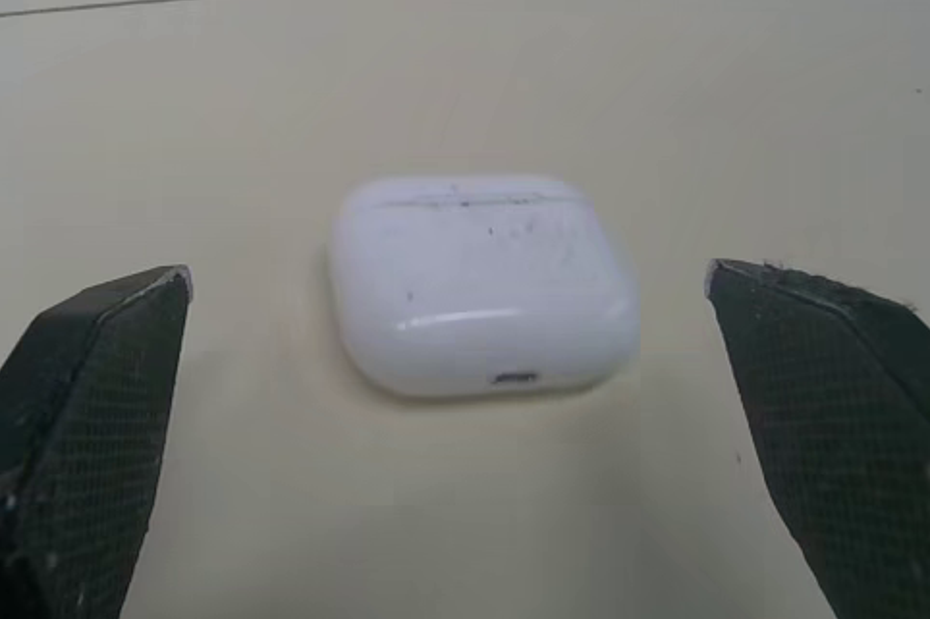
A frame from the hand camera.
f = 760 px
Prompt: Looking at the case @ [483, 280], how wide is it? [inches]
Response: 2.1 inches

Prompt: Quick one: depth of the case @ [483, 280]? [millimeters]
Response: 131 millimeters

